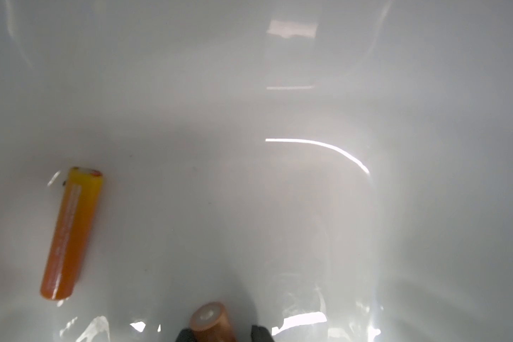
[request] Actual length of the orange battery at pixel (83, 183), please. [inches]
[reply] 1.7
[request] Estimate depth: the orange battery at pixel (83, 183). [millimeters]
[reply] 77
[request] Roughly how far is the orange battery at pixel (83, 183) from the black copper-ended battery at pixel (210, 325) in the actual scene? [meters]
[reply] 0.062
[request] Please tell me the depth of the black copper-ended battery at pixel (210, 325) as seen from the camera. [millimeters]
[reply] 83
